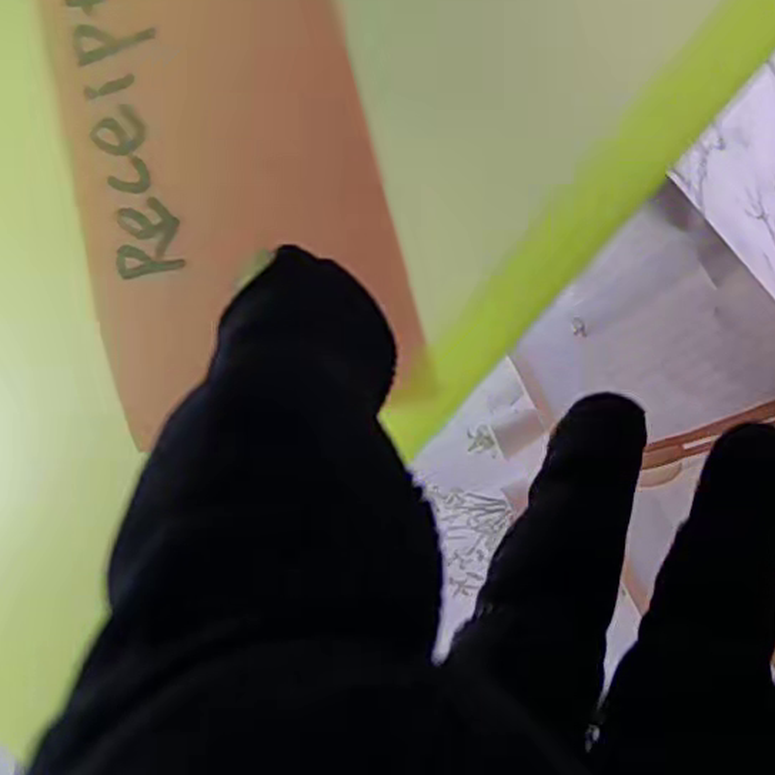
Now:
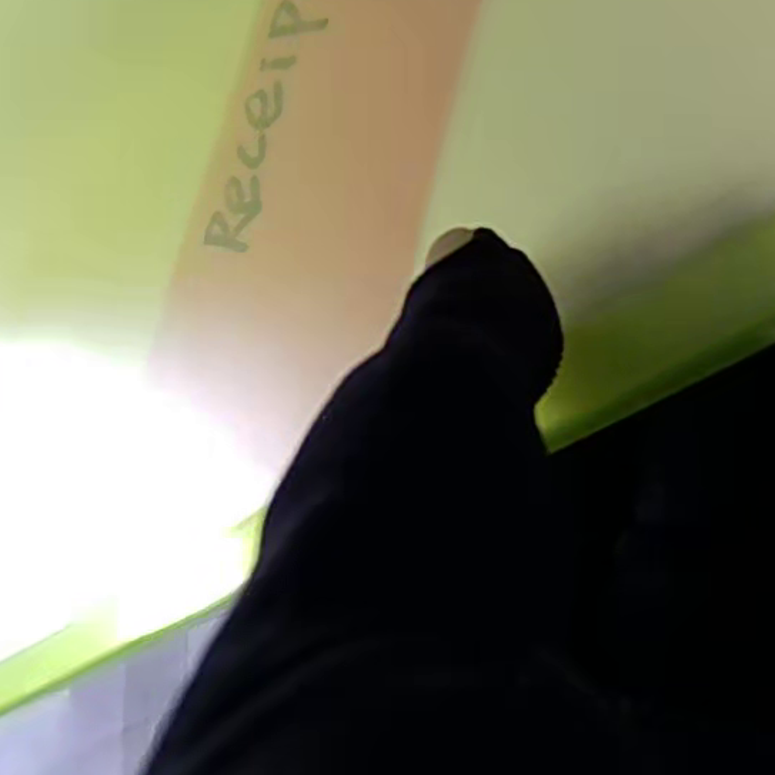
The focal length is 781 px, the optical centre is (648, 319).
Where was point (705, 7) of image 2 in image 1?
out of view
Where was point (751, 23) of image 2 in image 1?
out of view
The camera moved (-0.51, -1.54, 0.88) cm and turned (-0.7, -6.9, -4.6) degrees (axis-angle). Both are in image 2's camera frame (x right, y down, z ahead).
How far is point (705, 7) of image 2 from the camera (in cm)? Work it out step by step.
In image 1: out of view, so can't triangulate
Depth by eye ≈ 12.8 cm
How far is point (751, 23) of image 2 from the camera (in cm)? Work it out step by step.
In image 1: out of view, so can't triangulate
Depth by eye ≈ 12.4 cm
